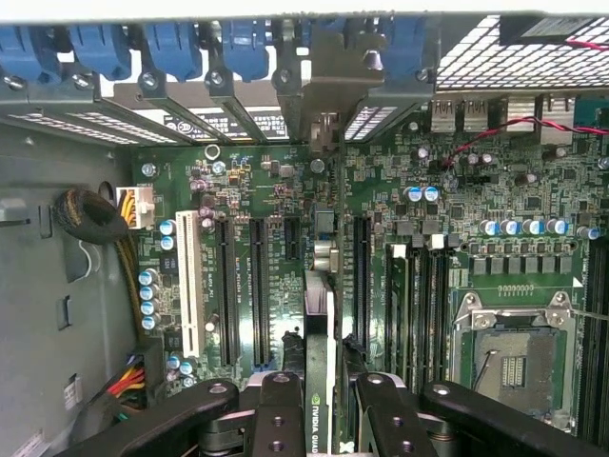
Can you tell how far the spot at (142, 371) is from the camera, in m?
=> The depth is 0.211 m.
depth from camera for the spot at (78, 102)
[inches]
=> Estimated at 4.5 in.
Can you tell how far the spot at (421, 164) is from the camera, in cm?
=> About 22.1 cm.
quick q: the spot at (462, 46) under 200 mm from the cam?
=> yep
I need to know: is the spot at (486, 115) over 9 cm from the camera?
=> yep
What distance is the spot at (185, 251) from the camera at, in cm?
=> The camera is 21.7 cm from the spot at (185, 251).
